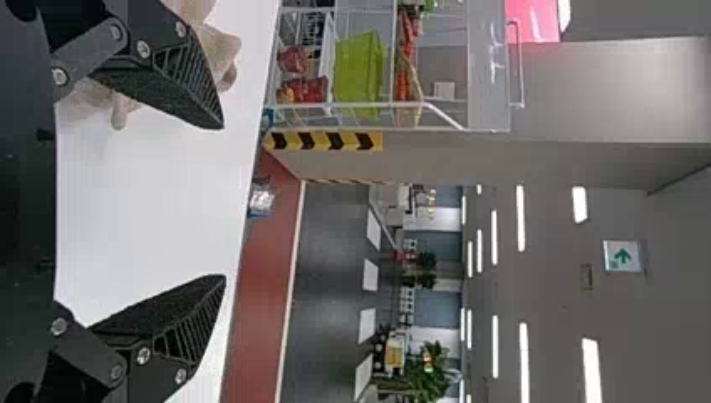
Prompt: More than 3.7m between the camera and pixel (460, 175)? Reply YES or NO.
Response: NO.

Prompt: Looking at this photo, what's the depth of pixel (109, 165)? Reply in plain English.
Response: Approximately 0.34m.

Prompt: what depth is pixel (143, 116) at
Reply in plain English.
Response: About 0.37m.

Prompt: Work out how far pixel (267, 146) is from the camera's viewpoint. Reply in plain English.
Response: Pixel (267, 146) sits about 2.44m away.

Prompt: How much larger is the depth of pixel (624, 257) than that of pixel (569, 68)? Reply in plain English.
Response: About 0.54m.

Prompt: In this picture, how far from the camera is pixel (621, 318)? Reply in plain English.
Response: I'd estimate 3.00m.

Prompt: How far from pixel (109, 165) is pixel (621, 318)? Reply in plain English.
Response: roughly 3.73m

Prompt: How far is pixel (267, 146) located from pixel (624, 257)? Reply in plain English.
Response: Somewhere around 2.72m.

